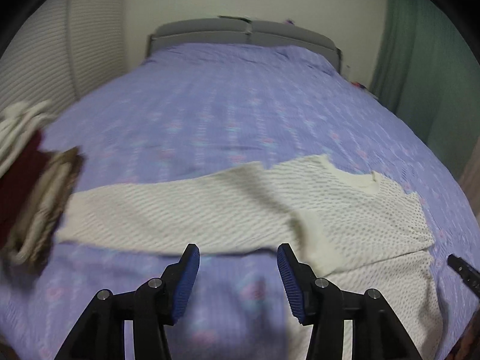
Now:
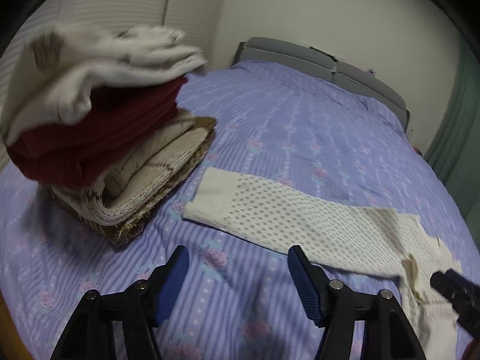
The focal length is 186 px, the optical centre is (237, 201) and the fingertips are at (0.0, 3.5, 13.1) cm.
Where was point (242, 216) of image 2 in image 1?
[88, 227]
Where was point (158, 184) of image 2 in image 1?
[38, 225]
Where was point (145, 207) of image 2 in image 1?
[39, 243]
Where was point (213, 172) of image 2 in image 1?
[75, 197]
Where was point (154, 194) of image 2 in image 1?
[40, 231]
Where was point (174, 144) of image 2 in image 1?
[50, 186]
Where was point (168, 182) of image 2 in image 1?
[48, 219]
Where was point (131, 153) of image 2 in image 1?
[21, 210]
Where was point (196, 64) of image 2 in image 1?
[35, 123]
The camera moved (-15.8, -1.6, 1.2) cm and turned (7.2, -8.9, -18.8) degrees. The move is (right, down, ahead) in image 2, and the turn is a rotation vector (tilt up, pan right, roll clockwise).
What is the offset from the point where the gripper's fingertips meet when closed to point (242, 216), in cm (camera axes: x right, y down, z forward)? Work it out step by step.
In image 1: (88, 227)
Lens distortion: too large to triangulate
Depth by eye ~ 18.0 cm
Right of the camera = (x - centre x) * depth / focal length = (242 - 237) * 18.0 / 186 = 0.5 cm
Down from the camera = (y - centre y) * depth / focal length = (216 - 201) * 18.0 / 186 = 1.5 cm
Offset = (right, down, depth) - fingertips = (0.5, 1.5, 18.0) - (0.0, 3.5, 13.1) = (0.5, -2.0, 4.9) cm
Between the fingers? no
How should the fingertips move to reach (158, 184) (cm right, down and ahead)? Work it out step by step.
In image 1: (38, 225)
Lens distortion: too large to triangulate
Depth by eye ~ 15.1 cm
Right of the camera ~ -6.9 cm
Down from the camera ~ -1.5 cm
Offset = (right, down, depth) - fingertips = (-6.9, -1.5, 15.1) - (0.0, 3.5, 13.1) = (-6.9, -5.0, 2.0) cm
Between the fingers? no
